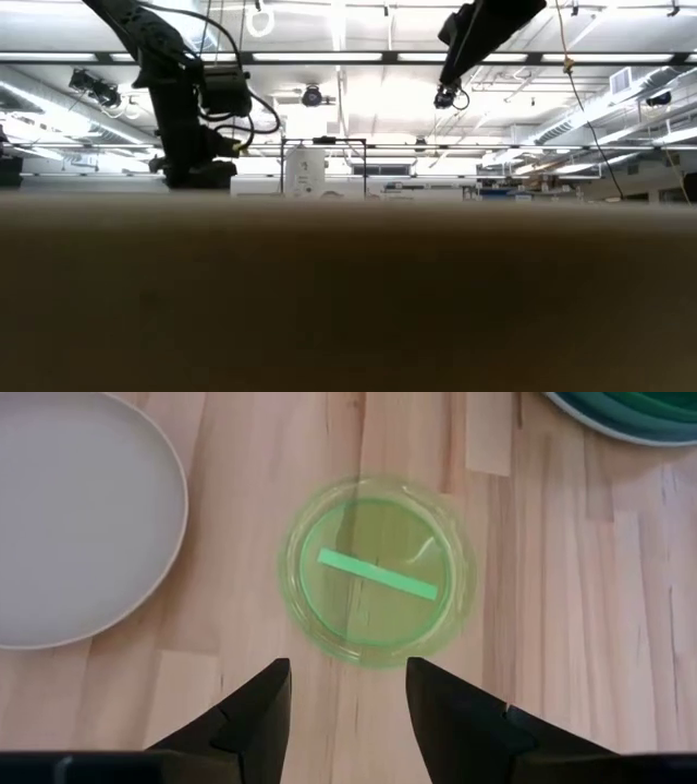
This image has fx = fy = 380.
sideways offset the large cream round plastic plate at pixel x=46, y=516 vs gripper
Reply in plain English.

8.4 inches to the left to line up with the large cream round plastic plate at pixel x=46, y=516.

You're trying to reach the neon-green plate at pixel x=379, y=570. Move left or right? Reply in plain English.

Right.

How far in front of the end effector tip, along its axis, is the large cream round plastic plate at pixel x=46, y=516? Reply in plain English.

7.6 inches more.

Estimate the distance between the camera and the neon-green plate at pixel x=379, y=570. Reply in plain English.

Maybe 11.9 inches.

